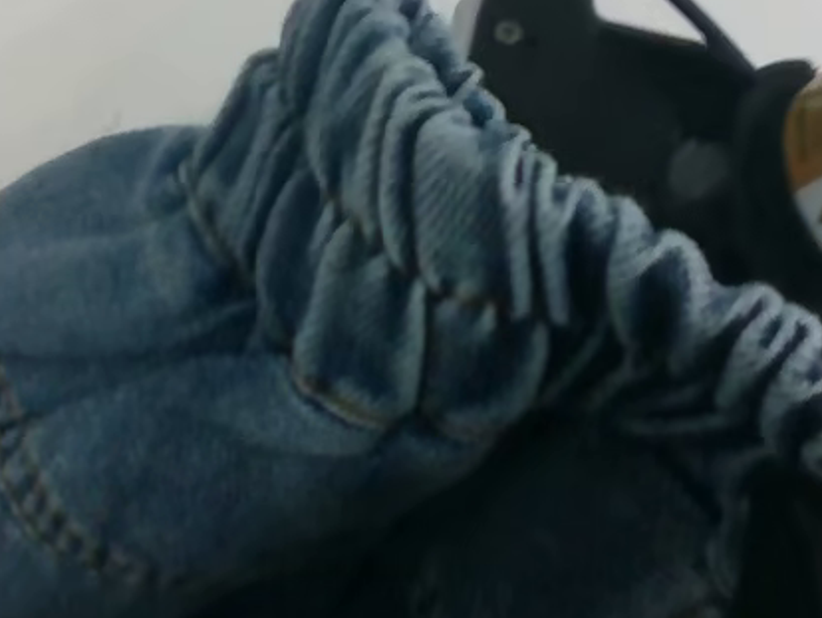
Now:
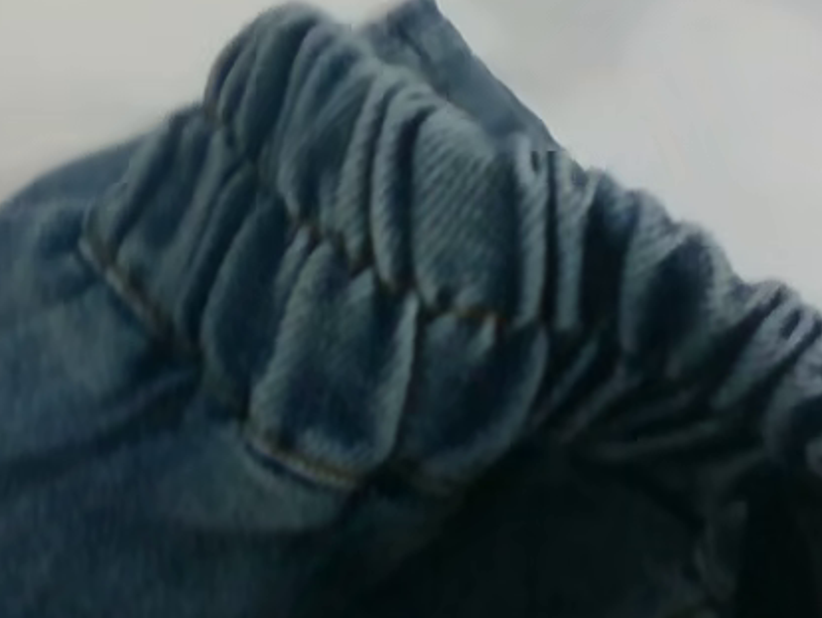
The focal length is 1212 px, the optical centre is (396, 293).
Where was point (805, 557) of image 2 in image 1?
on the gripper
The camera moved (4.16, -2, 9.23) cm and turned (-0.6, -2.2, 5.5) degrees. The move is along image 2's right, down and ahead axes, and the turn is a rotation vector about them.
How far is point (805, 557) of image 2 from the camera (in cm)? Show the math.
Match in image 1: it moves with the camera, so can't triangulate
Depth by eye ~ 10.8 cm
